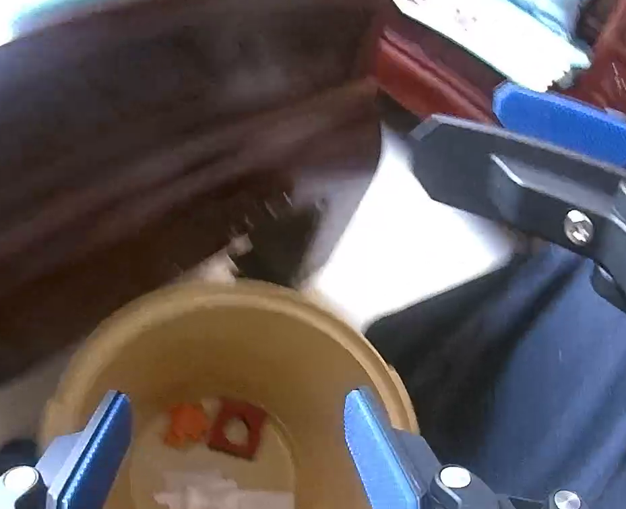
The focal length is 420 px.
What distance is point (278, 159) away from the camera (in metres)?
0.343

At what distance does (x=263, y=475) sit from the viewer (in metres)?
0.468

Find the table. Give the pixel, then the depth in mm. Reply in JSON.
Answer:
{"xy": [77, 164], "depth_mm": 208}

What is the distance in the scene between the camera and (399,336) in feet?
1.517

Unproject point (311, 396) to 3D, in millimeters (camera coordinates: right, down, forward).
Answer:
(1, 147, 414)

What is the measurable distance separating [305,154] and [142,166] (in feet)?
0.527

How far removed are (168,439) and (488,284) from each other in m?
0.410

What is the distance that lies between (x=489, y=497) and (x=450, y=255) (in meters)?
0.734

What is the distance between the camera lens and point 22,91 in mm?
143

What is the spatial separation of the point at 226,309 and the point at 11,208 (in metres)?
0.197

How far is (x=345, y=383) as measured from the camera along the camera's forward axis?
36.1 cm

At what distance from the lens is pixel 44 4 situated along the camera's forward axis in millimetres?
113

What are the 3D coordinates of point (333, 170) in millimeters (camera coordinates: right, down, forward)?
(23, -85, 415)

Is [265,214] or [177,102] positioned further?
[265,214]

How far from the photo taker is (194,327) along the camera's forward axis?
353 millimetres

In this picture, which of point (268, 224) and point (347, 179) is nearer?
point (268, 224)

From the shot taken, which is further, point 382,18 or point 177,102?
point 382,18

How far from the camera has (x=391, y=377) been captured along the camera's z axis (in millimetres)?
325
